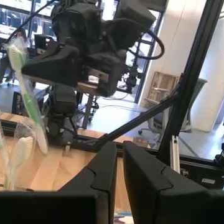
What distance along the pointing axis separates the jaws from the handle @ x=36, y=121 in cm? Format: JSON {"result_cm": 16.8}
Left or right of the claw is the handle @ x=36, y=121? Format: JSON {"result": "left"}
